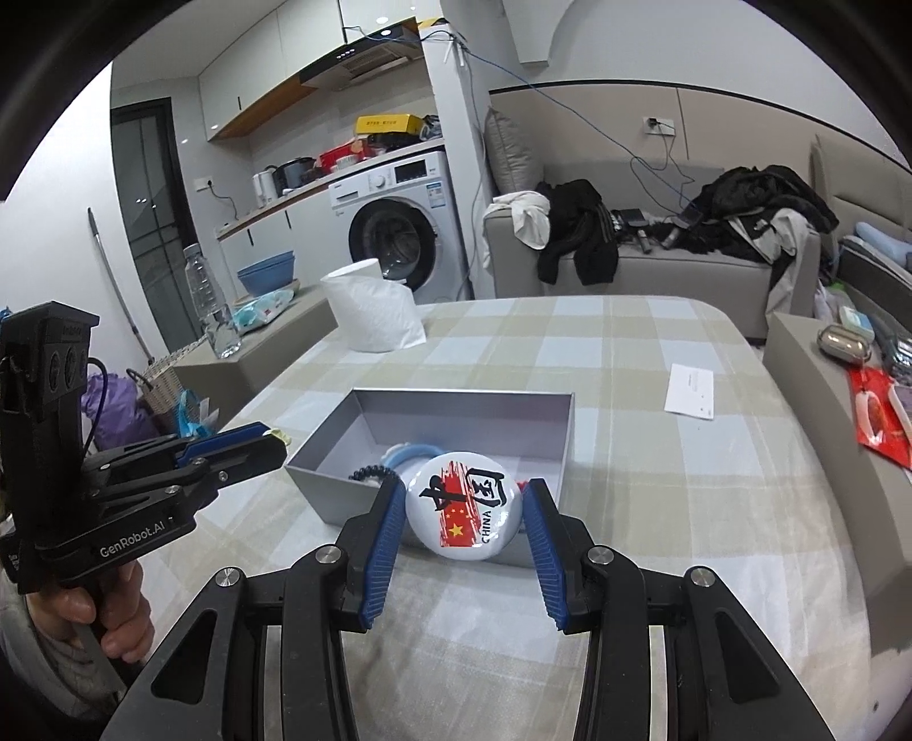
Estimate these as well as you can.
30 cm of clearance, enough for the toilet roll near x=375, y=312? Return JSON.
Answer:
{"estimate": true}
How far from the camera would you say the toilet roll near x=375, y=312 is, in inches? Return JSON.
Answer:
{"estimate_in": 19.1}
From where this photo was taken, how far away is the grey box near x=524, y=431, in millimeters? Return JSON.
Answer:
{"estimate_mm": 253}
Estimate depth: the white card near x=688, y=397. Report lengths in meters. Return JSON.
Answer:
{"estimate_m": 0.288}
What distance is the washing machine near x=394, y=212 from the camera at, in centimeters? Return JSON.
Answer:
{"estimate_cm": 134.1}
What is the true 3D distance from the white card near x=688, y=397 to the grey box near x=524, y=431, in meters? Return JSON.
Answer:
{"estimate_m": 0.175}
